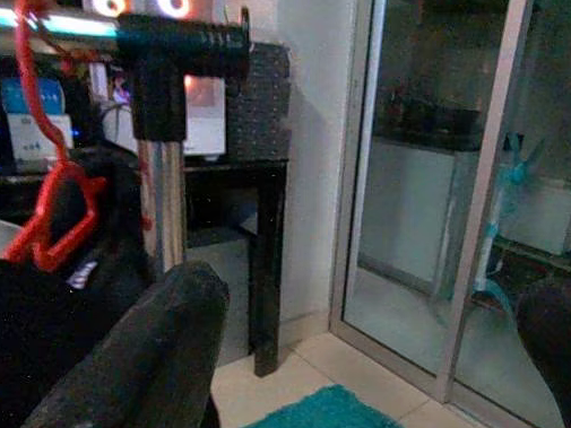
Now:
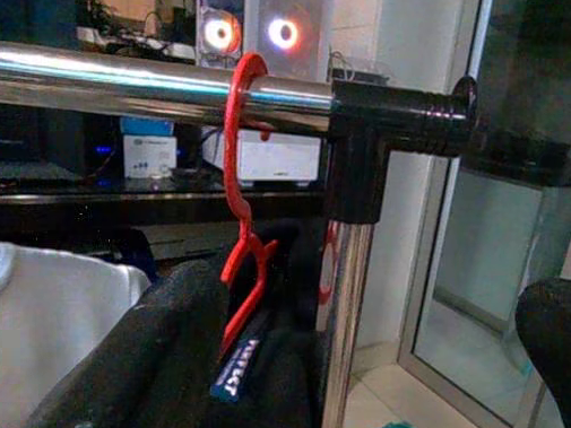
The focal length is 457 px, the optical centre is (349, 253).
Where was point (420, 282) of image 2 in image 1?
[343, 251]
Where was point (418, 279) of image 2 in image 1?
[341, 248]
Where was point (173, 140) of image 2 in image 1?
[66, 118]
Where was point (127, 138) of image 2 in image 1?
[11, 117]
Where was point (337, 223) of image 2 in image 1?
moved
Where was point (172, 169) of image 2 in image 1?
[71, 150]
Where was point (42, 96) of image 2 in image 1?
out of view
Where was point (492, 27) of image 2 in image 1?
out of view
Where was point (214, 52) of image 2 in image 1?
hidden
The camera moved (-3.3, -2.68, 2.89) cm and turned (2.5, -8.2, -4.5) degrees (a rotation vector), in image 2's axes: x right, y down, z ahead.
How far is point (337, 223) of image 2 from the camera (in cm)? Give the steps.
In image 1: it moved, so can't triangulate
Estimated depth ≈ 19.4 cm
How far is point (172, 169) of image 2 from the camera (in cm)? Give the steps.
In image 1: (71, 150)
Lens distortion: small
Corrected for the turn = (71, 150) rotated by (-2.5, 8.2, 4.5) degrees = (163, 160)
Parallax in x = 163 - 172 = -9 px, too small to triangulate
Estimated depth ≈ 96.4 cm
